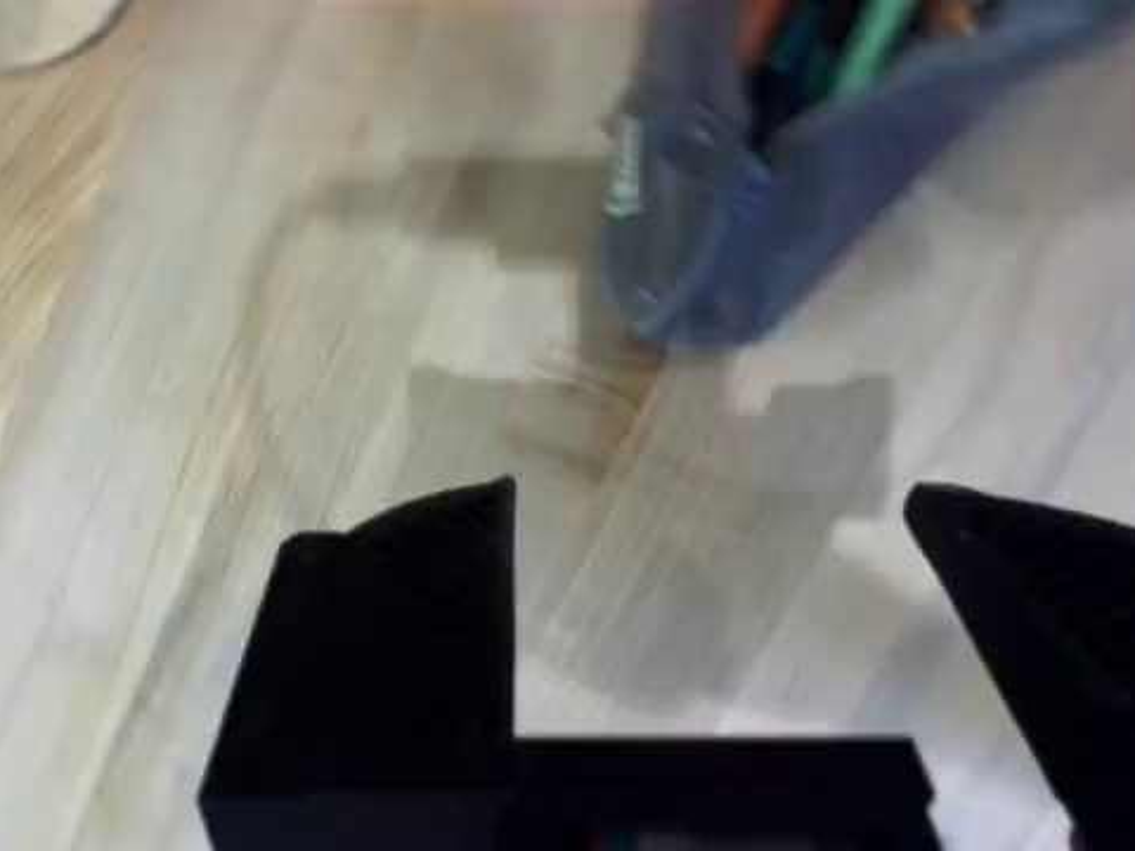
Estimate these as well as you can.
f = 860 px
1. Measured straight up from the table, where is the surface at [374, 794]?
258 mm
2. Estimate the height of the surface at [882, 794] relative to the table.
264 mm
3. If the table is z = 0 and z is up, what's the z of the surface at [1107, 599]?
207 mm
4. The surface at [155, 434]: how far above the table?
0 mm
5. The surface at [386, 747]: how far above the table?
251 mm
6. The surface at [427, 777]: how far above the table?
257 mm
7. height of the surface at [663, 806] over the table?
262 mm
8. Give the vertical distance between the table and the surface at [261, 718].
245 mm
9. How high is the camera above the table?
339 mm
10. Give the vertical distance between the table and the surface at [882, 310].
0 mm
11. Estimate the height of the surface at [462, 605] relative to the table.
228 mm
